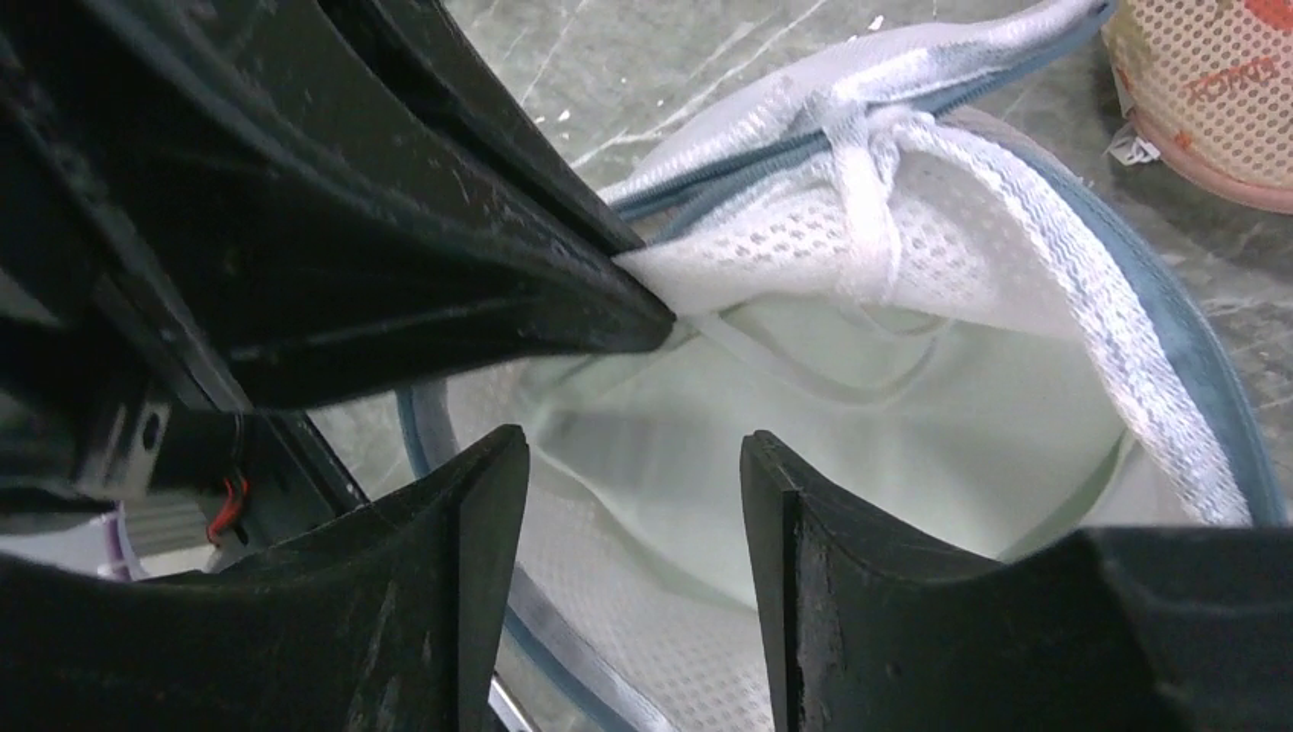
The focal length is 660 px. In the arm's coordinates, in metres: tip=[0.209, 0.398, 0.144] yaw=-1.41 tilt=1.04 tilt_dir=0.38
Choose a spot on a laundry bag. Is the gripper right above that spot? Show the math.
Laundry bag: at (877, 209)
Going straight down, the gripper lands at: (670, 446)
Error right in the image ≈ 0.056 m
Error up in the image ≈ 0.038 m
Image right, in the arm's axes = (cos(yaw), sin(yaw)) = (cos(-1.41), sin(-1.41)) = (0.160, -0.987)
Image up, in the arm's axes = (-sin(yaw), cos(yaw)) = (0.987, 0.160)
Move = error right * image right + error up * image up = 0.056 * (0.160, -0.987) + 0.038 * (0.987, 0.160) = (0.046, -0.049) m
New position = tip + move = (0.209, 0.398) + (0.046, -0.049) = (0.255, 0.349) m
Length of the move = sqrt(0.046^2 + (-0.049)^2) = 0.067 m
Lined up (within 0.02 m)? 0.067 >= 0.02, so no
